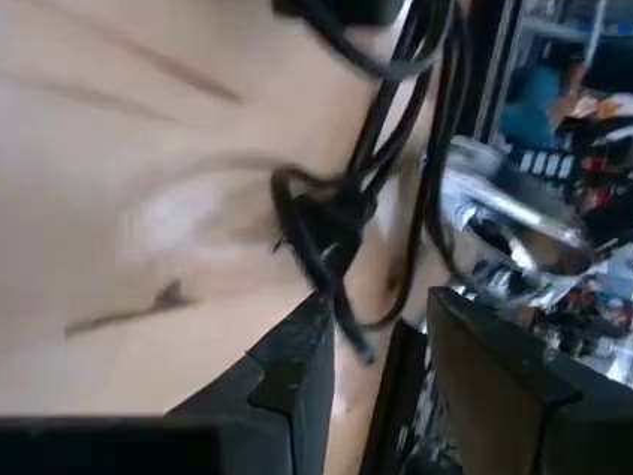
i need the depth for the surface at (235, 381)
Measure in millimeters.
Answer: 65 mm
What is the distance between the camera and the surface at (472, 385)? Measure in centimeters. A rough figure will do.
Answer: 8 cm
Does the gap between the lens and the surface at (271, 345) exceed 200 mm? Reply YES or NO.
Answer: NO
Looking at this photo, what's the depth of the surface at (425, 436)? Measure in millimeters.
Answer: 330 mm
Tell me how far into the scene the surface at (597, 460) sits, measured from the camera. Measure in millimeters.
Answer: 49 mm
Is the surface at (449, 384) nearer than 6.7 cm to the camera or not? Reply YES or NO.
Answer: NO
